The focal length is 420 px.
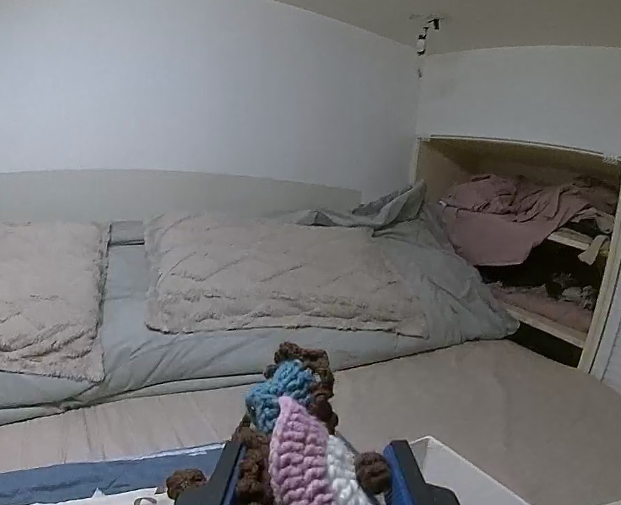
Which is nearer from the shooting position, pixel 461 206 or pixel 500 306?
pixel 500 306

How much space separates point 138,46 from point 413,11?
780 mm

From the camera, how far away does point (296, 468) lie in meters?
0.090

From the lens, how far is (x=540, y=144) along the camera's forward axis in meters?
1.098

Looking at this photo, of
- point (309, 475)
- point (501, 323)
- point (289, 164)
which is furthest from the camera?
point (289, 164)

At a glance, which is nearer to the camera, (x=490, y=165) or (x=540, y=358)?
(x=540, y=358)

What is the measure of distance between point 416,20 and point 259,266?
3.047 ft

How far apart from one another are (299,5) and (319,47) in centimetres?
15.7

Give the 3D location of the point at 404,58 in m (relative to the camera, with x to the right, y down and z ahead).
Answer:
(0.336, -0.740, 1.437)

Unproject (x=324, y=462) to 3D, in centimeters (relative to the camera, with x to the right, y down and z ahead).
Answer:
(0.3, 5.0, 9.2)

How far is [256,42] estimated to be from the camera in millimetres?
1163

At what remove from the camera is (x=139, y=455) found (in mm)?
547

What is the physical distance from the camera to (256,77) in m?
1.190

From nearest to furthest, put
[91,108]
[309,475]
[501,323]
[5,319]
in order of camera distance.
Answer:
[309,475]
[5,319]
[91,108]
[501,323]

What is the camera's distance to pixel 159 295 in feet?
2.759

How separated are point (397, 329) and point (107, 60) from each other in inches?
40.86

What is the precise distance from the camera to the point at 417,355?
1.021 m

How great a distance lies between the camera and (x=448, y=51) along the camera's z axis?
1.379 m

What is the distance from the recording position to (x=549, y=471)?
0.573 metres

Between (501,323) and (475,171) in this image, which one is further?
(475,171)

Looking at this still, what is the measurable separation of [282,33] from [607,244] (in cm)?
110.4

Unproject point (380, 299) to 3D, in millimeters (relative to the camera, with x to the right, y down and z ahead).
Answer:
(171, 113, 1019)

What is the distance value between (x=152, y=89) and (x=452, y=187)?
3.421 ft
